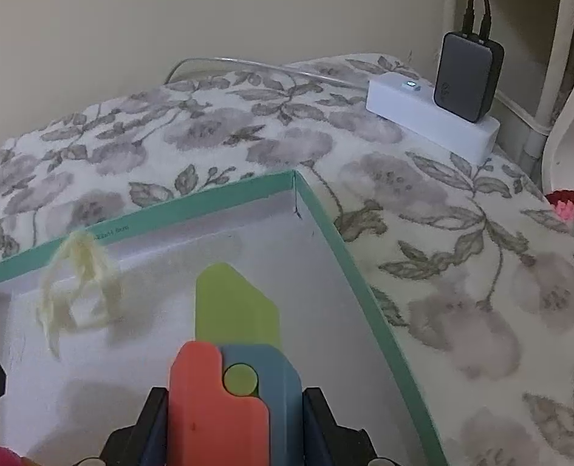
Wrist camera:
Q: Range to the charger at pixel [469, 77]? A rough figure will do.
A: 243 mm from the camera.
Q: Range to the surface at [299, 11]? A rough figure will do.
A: 401 mm from the camera.
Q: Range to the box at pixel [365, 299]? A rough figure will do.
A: 160 mm from the camera.
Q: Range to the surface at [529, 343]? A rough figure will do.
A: 168 mm from the camera.
